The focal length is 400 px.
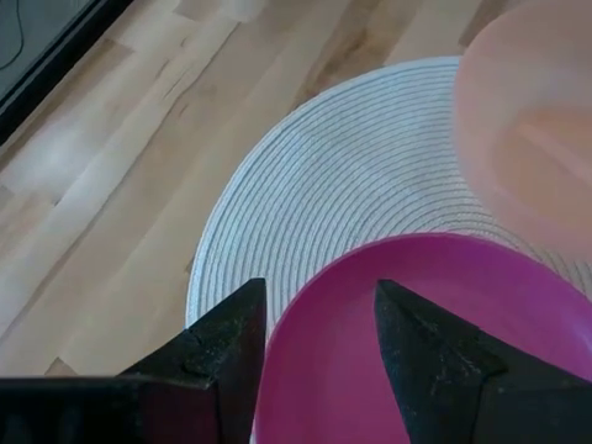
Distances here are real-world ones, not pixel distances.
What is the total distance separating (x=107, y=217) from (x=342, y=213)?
0.602 feet

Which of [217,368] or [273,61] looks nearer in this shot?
[217,368]

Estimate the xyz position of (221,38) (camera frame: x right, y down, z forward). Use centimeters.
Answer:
(-7.0, -17.0, 37.0)

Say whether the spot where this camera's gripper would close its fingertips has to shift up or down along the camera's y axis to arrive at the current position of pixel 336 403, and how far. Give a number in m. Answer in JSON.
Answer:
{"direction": "down", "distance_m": 0.085}

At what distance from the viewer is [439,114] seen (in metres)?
0.304

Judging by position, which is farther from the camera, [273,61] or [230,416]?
[273,61]

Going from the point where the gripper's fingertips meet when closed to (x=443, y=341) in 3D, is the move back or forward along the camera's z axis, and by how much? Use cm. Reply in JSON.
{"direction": "back", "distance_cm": 3.9}

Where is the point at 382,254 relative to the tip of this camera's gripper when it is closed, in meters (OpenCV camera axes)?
(0.046, 0.000, 0.135)

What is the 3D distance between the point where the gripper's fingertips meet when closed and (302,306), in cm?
13.1

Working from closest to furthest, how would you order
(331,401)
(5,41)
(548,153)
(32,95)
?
(331,401), (548,153), (32,95), (5,41)

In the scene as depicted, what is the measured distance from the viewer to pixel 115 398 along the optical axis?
3.4 cm

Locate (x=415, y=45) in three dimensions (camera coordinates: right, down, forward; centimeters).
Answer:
(9.9, -14.7, 33.5)

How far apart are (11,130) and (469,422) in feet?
1.421

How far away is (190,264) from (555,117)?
0.279m

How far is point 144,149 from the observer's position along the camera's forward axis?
332 millimetres

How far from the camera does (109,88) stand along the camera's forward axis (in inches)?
14.44

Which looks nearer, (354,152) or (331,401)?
(331,401)

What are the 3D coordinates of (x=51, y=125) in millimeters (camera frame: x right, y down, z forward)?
(-225, -89, 359)

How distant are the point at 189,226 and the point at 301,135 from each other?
0.111 m

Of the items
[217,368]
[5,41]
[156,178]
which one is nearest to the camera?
[217,368]

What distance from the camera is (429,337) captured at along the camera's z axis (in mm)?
73

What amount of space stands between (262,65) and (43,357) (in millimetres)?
285

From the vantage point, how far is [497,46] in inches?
10.04

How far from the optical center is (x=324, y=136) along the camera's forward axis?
308mm

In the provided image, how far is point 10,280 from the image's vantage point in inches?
11.87

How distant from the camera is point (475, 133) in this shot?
0.900 ft

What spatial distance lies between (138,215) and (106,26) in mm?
225
